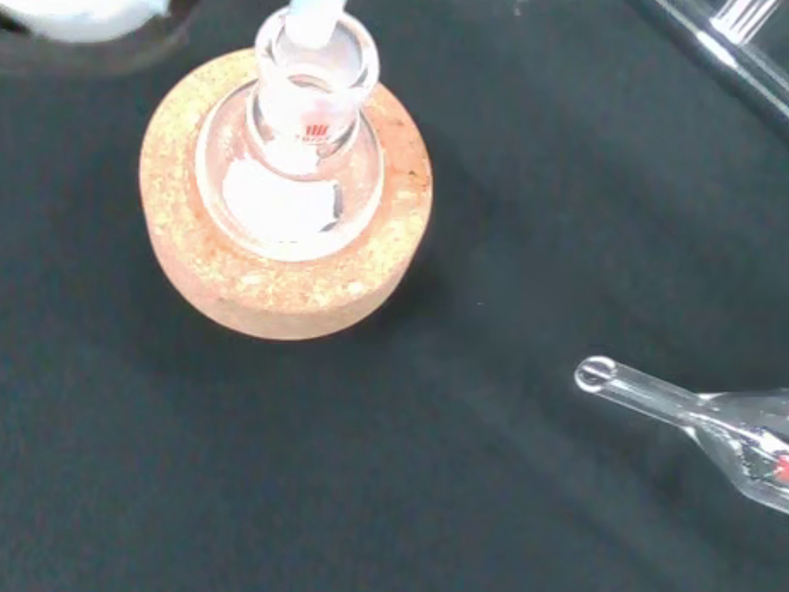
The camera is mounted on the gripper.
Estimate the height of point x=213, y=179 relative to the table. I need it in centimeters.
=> 3.3
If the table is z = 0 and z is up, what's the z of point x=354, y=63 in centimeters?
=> 9.2
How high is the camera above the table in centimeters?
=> 29.8
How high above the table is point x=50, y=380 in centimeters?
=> 0.0
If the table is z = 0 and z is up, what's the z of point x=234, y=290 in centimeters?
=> 2.7
